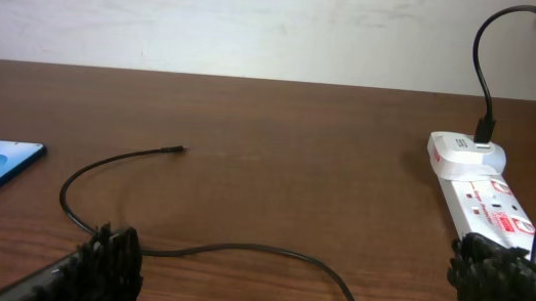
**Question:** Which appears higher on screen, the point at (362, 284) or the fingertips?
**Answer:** the fingertips

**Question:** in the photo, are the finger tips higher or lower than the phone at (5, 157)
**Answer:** lower

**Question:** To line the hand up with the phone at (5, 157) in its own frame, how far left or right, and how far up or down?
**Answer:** left: 34.2 centimeters; down: 11.9 centimeters

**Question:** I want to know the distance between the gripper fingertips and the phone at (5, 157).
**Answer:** 44.1 centimeters

